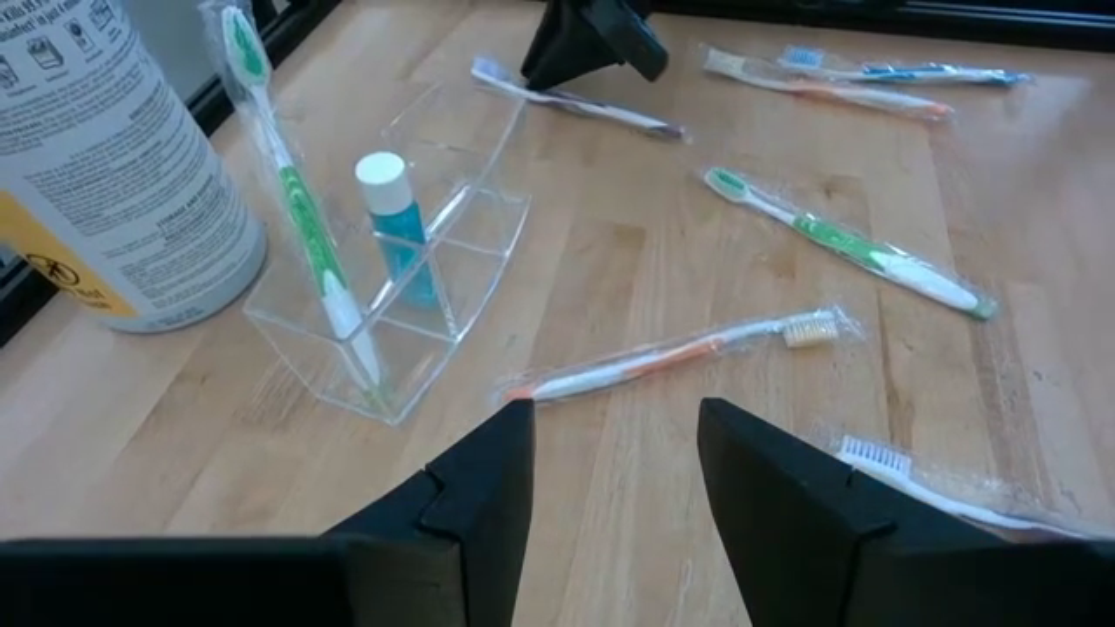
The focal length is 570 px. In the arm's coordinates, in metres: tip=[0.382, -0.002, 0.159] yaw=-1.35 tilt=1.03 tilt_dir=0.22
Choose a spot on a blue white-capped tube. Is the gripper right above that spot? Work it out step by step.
Blue white-capped tube: pixel (392, 227)
Going straight down, the gripper lands at: (588, 606)
Error right in the picture ≈ -0.091 m
Error up in the picture ≈ 0.150 m
Picture right, in the arm's axes = (cos(yaw), sin(yaw)) = (cos(-1.35), sin(-1.35)) = (0.219, -0.976)
Picture up, in the arm's axes = (-sin(yaw), cos(yaw)) = (0.976, 0.219)
Move = error right × picture right + error up × picture up = -0.091 × (0.219, -0.976) + 0.150 × (0.976, 0.219) = (0.126, 0.122) m
Goal = tip + move = (0.382, -0.002) + (0.126, 0.122) = (0.508, 0.120) m
Length of the move = √(0.126² + 0.122²) = 0.175 m
Lined up (within 0.02 m)? 0.175 ≥ 0.02, so no
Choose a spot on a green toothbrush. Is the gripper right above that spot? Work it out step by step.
Green toothbrush: pixel (298, 208)
Going straight down, the gripper lands at: (588, 606)
Error right in the picture ≈ -0.129 m
Error up in the picture ≈ 0.145 m
Picture right, in the arm's axes = (cos(yaw), sin(yaw)) = (cos(-1.35), sin(-1.35)) = (0.219, -0.976)
Picture up, in the arm's axes = (-sin(yaw), cos(yaw)) = (0.976, 0.219)
Move = error right × picture right + error up × picture up = -0.129 × (0.219, -0.976) + 0.145 × (0.976, 0.219) = (0.113, 0.158) m
Goal = tip + move = (0.382, -0.002) + (0.113, 0.158) = (0.495, 0.156) m
Length of the move = √(0.113² + 0.158²) = 0.194 m
Lined up (within 0.02 m)? 0.194 ≥ 0.02, so no
